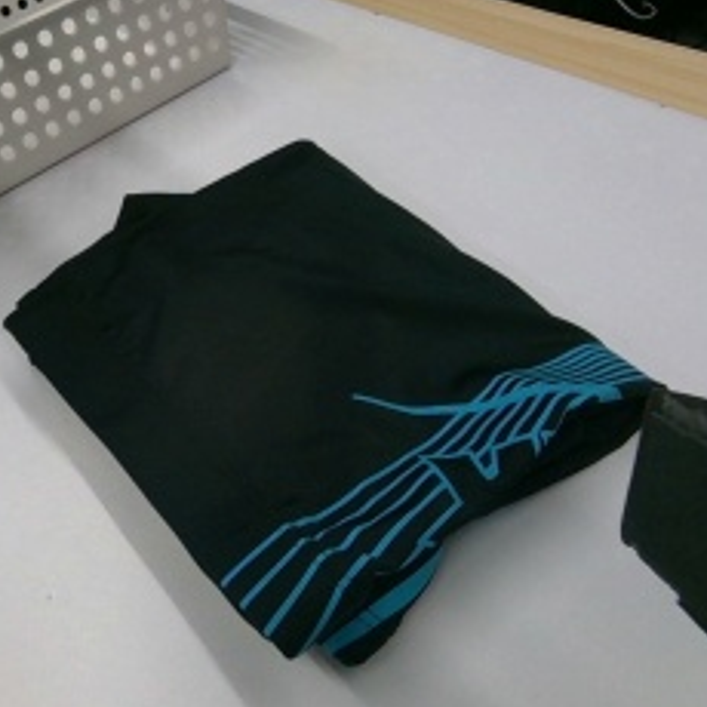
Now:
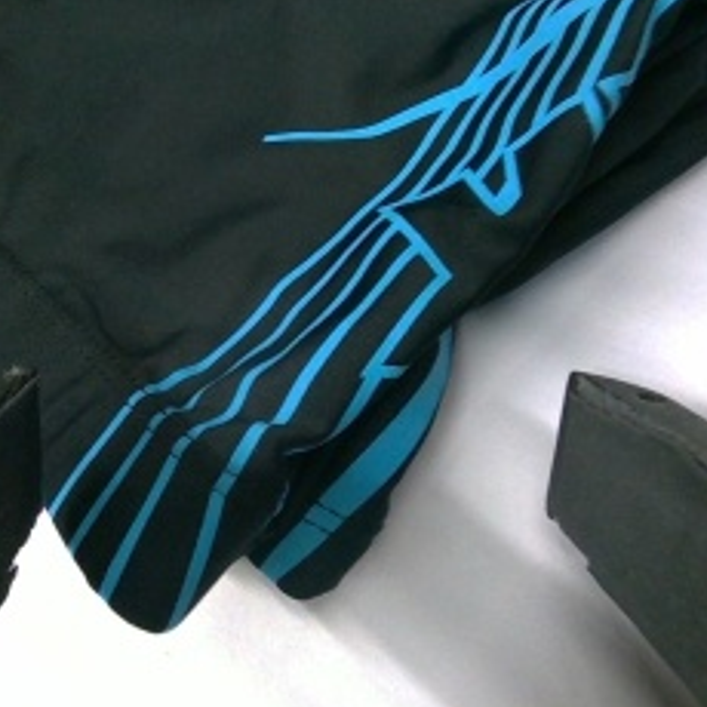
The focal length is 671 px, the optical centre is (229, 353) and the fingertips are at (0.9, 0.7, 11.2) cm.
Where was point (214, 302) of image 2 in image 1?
[320, 483]
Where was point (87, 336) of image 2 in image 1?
[240, 482]
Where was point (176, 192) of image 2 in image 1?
[296, 409]
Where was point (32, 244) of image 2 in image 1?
[194, 413]
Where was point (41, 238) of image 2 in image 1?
[201, 411]
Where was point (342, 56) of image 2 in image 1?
[399, 363]
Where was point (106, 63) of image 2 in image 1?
[251, 313]
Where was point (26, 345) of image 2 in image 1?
[194, 477]
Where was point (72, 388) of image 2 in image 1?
[232, 512]
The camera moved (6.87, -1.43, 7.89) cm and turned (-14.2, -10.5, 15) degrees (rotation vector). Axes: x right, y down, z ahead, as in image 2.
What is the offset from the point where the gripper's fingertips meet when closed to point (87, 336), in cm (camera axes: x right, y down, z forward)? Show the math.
In image 1: (240, 482)
Lens distortion: small
Without the rotation = (240, 482) rotated by (14.2, 10.5, -15) degrees = (375, 293)
Shift in x = 375 - 87 = 288 px
Pixels from centre = 375 - 229 = 146 px
Depth = (focal length * move right - pixels from centre * move ahead) / shift = (671 * 6.87 - 146 * 7.89) / 288 = (4609.77 - 1151.94) / 288 = 3457.83 / 288 = 12.0 cm
Right of the camera = (x - centre x) * depth / focal length = (87 - 229) * 12.0 / 671 = -2.5 cm
Down from the camera = (y - centre y) * depth / focal length = (336 - 353) * 12.0 / 671 = -0.3 cm
From the fingertips = (right, down, depth) - fingertips = (-2.5, -0.3, 12.0) - (0.9, 0.7, 11.2) = (-3.4, -1.0, 0.8) cm
Between the fingers? maybe
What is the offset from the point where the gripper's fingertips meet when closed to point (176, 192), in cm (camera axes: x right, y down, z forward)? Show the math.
In image 1: (296, 409)
Lens distortion: small
Without the rotation = (296, 409) rotated by (14.2, 10.5, -15) degrees = (416, 205)
Shift in x = 416 - 176 = 240 px
Pixels from centre = 416 - 229 = 187 px
Depth = (focal length * move right - pixels from centre * move ahead) / shift = (671 * 6.87 - 187 * 7.89) / 240 = (4609.77 - 1475.43) / 240 = 3134.34 / 240 = 13.1 cm
Right of the camera = (x - centre x) * depth / focal length = (176 - 229) * 13.1 / 671 = -1.0 cm
Down from the camera = (y - centre y) * depth / focal length = (192 - 353) * 13.1 / 671 = -3.1 cm
From the fingertips = (right, down, depth) - fingertips = (-1.0, -3.1, 13.1) - (0.9, 0.7, 11.2) = (-1.9, -3.8, 1.9) cm
Between the fingers? no
